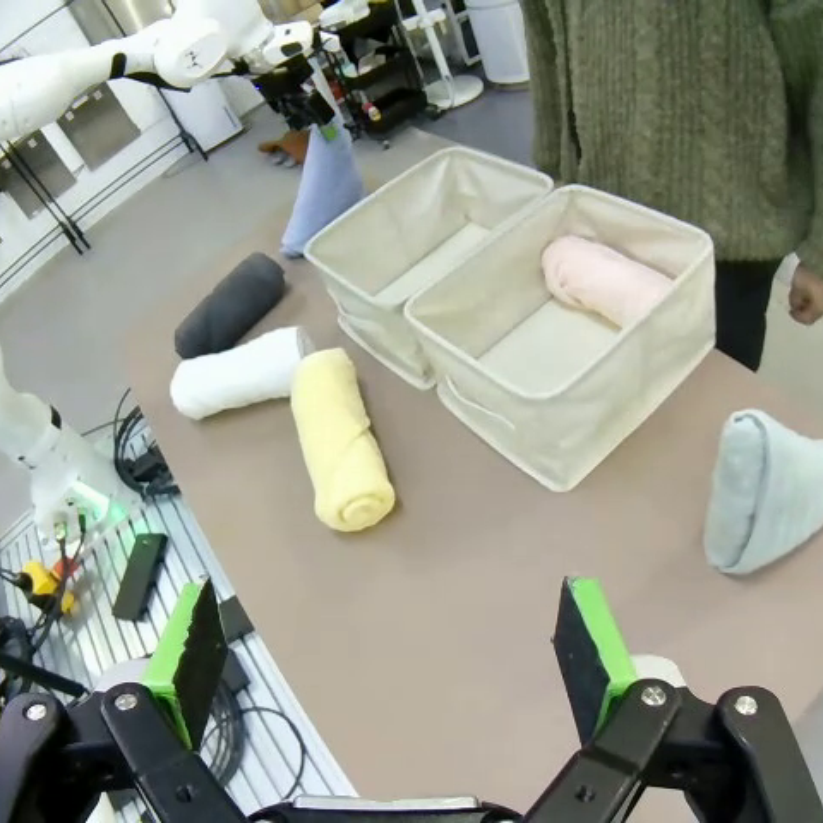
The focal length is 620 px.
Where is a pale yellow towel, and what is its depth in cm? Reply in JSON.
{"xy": [354, 492], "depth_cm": 62.7}
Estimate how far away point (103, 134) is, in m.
3.554
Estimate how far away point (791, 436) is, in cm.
39.3
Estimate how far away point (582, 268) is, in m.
0.679
